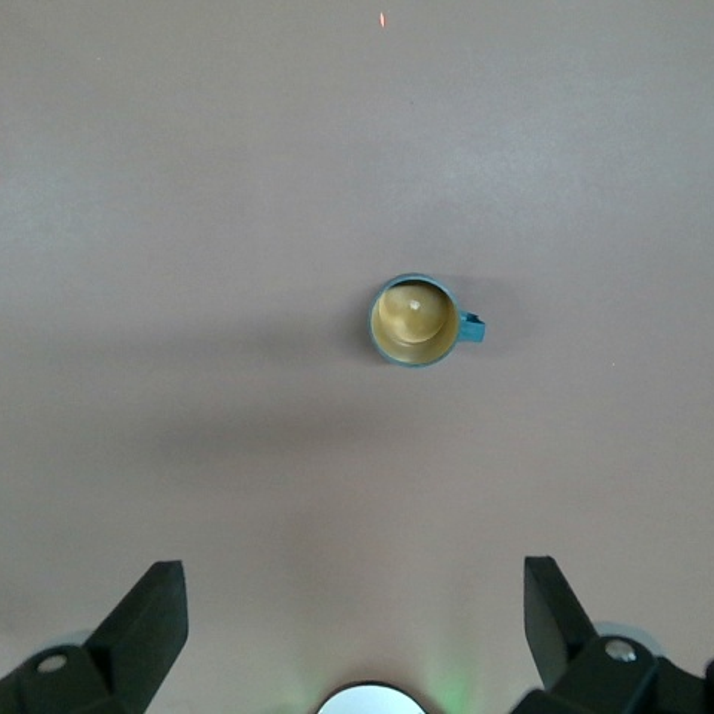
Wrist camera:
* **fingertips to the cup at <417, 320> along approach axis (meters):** 0.445
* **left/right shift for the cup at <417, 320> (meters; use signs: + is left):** -0.040
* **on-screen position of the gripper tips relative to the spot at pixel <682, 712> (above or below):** above
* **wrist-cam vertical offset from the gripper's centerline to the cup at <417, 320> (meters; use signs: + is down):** -0.049
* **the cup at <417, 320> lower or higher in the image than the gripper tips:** higher
